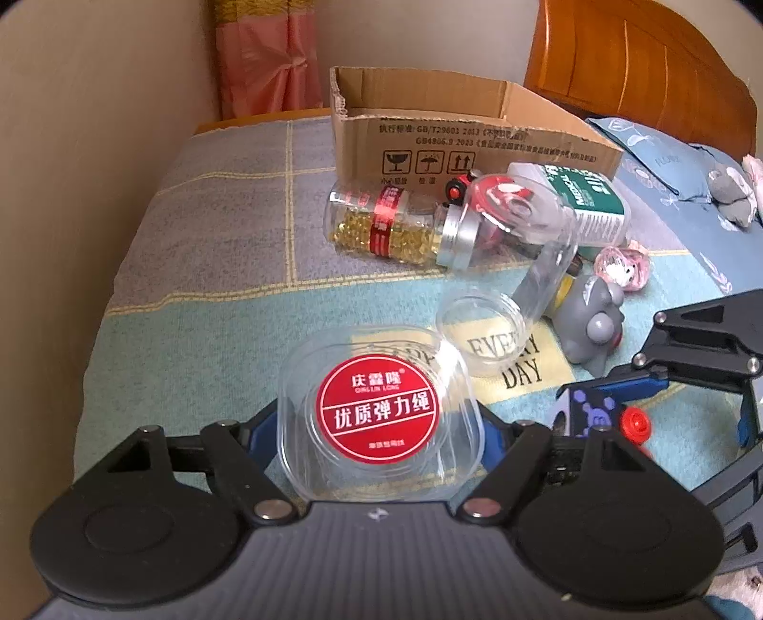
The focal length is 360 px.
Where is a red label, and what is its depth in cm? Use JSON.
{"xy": [377, 408], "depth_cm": 12.3}
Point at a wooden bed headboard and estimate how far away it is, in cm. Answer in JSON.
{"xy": [613, 74], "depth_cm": 78.3}
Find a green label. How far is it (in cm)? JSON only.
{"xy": [586, 190], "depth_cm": 20.6}
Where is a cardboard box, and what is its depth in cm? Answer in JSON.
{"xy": [406, 128], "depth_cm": 21.0}
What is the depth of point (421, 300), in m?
0.211
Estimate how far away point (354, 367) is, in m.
0.132
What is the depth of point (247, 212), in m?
0.257
